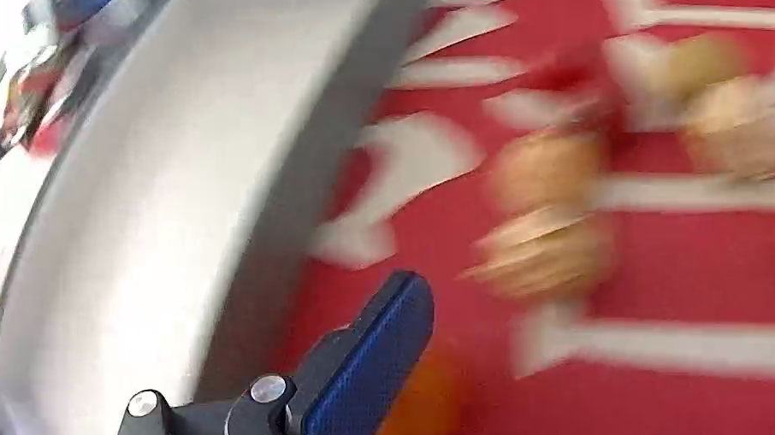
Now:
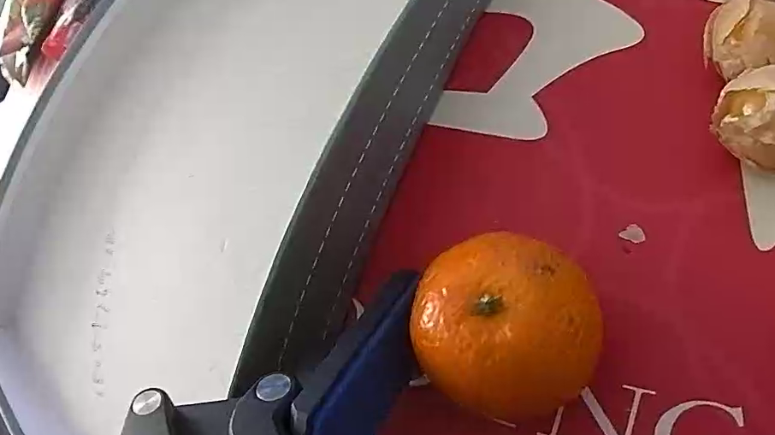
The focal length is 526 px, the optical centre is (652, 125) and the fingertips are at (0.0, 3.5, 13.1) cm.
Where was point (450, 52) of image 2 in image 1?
[322, 187]
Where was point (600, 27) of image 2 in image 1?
[445, 155]
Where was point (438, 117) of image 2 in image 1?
[312, 248]
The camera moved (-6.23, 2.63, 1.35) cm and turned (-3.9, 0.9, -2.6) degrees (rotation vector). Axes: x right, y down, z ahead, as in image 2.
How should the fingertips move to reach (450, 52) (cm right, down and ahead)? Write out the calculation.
Same point in image 1: (322, 187)
Lens distortion: too large to triangulate
Depth by eye: about 14.3 cm
Right of the camera: about -5.8 cm
Down from the camera: about -2.1 cm
From the fingertips = (right, down, depth) - fingertips = (-5.8, -2.1, 14.3) - (0.0, 3.5, 13.1) = (-5.8, -5.6, 1.2) cm
Is that point where the fingertips would close? no
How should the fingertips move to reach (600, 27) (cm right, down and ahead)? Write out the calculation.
Same point in image 1: (445, 155)
Lens distortion: too large to triangulate
Depth by eye: about 16.2 cm
Right of the camera = (x - centre x) * depth / focal length = (600 - 652) * 16.2 / 526 = -1.6 cm
Down from the camera = (y - centre y) * depth / focal length = (27 - 125) * 16.2 / 526 = -3.0 cm
From the fingertips = (right, down, depth) - fingertips = (-1.6, -3.0, 16.2) - (0.0, 3.5, 13.1) = (-1.6, -6.5, 3.1) cm
Is that point where the fingertips would close? no
